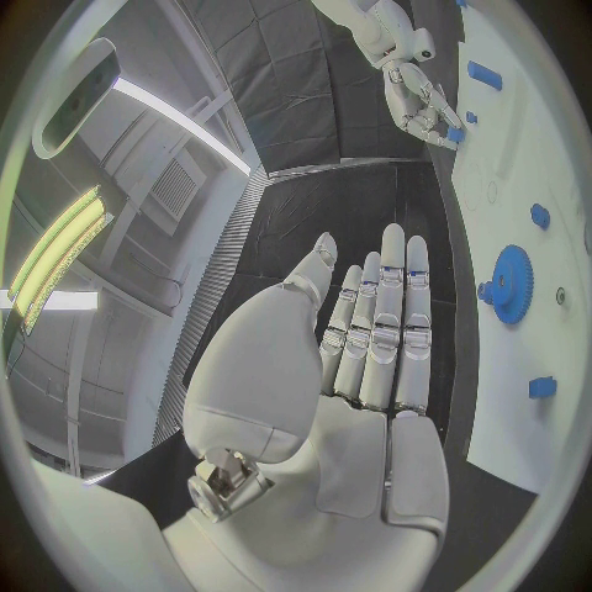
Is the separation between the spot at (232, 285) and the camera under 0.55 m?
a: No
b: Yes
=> a: No
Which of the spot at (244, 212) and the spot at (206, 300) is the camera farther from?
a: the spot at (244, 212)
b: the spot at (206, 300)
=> a: the spot at (244, 212)
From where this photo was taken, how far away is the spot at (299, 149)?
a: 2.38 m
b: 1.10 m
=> b: 1.10 m
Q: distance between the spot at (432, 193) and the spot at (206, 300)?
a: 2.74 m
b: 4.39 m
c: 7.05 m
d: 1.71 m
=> d: 1.71 m
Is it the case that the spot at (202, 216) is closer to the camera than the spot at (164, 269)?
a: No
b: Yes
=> a: No
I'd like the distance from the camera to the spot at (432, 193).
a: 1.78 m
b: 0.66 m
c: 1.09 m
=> b: 0.66 m
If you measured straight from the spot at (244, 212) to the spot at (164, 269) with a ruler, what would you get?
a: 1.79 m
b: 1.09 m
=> b: 1.09 m
